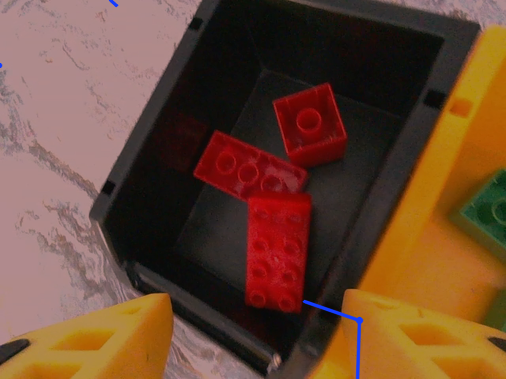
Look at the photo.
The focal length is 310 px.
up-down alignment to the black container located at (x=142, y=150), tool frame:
up 2.6cm
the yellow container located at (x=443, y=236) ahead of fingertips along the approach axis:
7.5cm
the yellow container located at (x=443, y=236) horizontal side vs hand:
right
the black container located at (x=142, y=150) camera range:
14.8cm
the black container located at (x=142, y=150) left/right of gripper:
left
